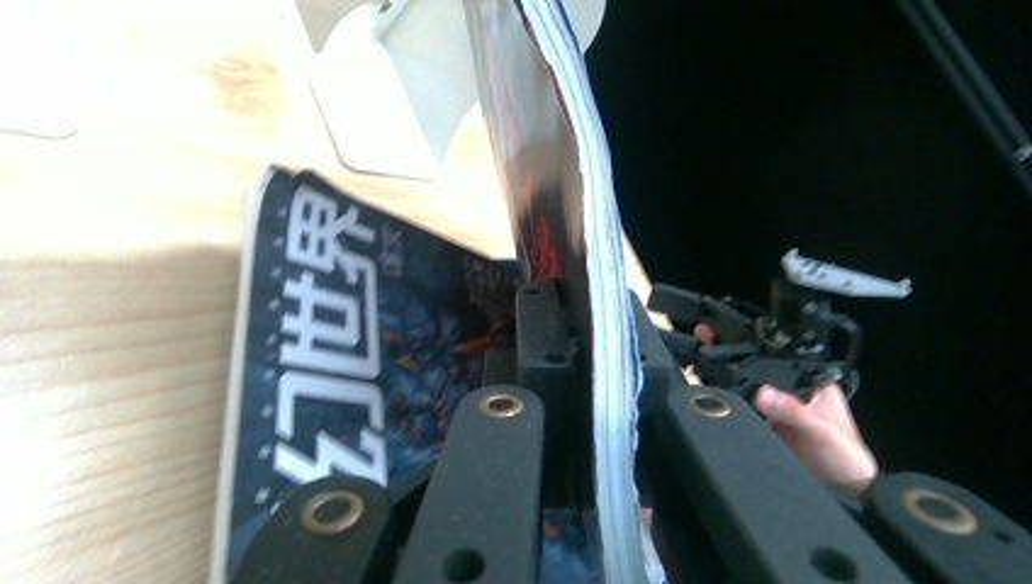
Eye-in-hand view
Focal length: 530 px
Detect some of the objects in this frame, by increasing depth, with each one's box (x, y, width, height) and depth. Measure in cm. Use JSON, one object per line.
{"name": "white plastic object", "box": [0, 0, 85, 139], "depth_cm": 22.1}
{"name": "white plastic object", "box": [285, 0, 321, 180], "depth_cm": 40.8}

